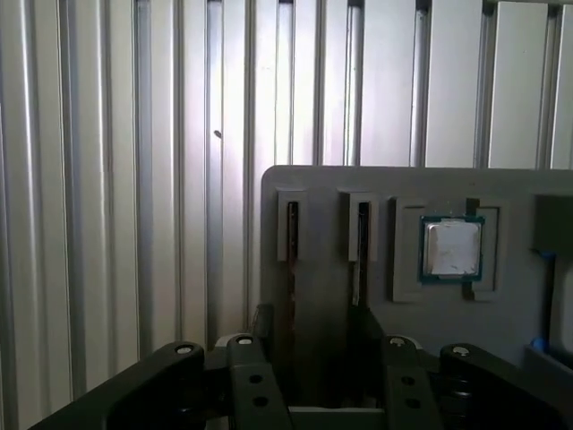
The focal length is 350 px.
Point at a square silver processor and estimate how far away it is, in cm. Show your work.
Location: (452, 241)
Edge pixels: (450, 277), (453, 218)
Size in the image = sqrt((453 - 450)**2 + (277 - 218)**2) = 59 px
Real size ~ 3.3 cm
Depth = focal length * real size / size in the image = 350 * 3.3 / 59 = 19.6 cm
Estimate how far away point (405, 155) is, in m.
0.207
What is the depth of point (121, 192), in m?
0.201
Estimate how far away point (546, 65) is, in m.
0.208
